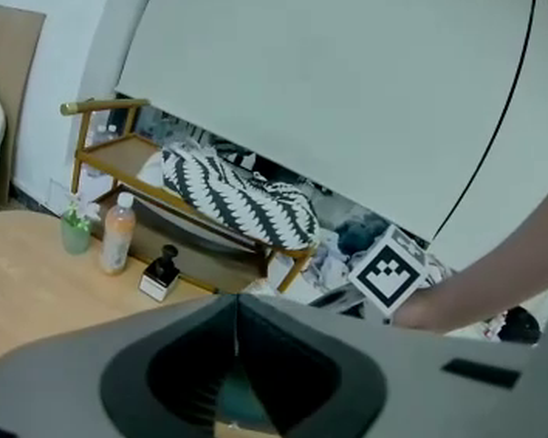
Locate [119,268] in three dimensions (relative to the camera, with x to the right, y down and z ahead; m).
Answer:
(-0.369, 0.133, 0.499)

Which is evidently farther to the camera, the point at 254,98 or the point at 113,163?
the point at 254,98

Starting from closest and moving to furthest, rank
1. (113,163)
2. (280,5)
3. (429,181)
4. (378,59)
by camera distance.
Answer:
(113,163) < (280,5) < (378,59) < (429,181)

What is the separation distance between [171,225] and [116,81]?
73.7 centimetres

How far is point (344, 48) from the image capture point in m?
0.794

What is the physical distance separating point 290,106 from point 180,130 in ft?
2.859

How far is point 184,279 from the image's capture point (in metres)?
0.631

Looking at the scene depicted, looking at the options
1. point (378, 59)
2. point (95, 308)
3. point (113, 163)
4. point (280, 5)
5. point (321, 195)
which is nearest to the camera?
point (95, 308)

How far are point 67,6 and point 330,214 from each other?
1821 millimetres

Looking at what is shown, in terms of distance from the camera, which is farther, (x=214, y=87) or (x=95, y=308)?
(x=214, y=87)

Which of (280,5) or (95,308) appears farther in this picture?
(280,5)

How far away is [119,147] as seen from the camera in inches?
23.84

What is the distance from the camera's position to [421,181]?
1.060 meters

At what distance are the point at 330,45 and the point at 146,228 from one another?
3.314ft

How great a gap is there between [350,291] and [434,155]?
3.354ft

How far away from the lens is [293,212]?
563 mm

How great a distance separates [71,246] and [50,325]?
20.5 cm

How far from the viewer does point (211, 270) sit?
747 mm

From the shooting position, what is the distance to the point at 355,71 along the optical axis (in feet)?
2.746

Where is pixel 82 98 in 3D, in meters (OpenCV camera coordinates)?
(-0.779, -0.480, 0.681)

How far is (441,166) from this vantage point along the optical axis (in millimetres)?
1026

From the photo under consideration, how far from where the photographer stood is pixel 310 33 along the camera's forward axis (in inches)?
30.09

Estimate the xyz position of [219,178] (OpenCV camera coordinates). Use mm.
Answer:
(-145, -106, 601)
